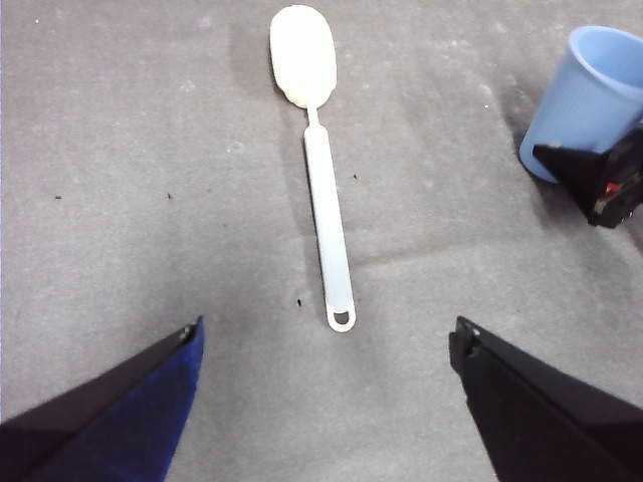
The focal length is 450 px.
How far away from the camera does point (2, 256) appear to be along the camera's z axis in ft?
0.956

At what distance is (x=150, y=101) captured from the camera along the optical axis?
37.2 centimetres

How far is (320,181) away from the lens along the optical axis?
34.3 centimetres

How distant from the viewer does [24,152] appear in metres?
0.329

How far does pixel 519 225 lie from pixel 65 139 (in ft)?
1.194

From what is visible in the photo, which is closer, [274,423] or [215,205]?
[274,423]

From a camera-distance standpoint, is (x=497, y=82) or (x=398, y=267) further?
(x=497, y=82)

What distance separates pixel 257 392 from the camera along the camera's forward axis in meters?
0.283

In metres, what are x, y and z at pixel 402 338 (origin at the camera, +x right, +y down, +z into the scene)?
(0.051, 0.068, 0.317)

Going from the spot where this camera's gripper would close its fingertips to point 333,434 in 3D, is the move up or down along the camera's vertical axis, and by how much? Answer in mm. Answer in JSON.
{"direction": "down", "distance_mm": 91}

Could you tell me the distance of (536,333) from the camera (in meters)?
0.340

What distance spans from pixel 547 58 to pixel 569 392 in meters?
0.513

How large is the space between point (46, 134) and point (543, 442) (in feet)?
1.226

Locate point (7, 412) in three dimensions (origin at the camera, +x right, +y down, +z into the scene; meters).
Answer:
(-0.178, 0.094, 0.252)

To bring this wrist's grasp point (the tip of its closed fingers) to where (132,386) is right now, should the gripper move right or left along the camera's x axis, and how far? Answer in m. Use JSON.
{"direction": "left", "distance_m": 0.039}

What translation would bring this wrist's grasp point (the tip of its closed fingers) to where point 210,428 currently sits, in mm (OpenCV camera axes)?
(-69, 83, 136)

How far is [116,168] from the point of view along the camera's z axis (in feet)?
1.106

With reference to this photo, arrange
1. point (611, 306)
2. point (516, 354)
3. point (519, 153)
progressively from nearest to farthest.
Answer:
point (516, 354) < point (611, 306) < point (519, 153)

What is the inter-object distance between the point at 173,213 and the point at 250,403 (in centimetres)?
14.4

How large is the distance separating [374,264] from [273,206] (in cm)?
8.8

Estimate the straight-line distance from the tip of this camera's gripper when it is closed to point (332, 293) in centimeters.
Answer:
17.9

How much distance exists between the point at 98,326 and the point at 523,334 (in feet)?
0.953

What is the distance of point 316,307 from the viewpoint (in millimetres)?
316

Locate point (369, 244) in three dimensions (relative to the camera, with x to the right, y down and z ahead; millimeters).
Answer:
(31, 2, 348)

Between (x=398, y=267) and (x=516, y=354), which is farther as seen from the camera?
(x=398, y=267)

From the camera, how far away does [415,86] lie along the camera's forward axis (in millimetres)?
442

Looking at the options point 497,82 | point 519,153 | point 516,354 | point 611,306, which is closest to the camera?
point 516,354
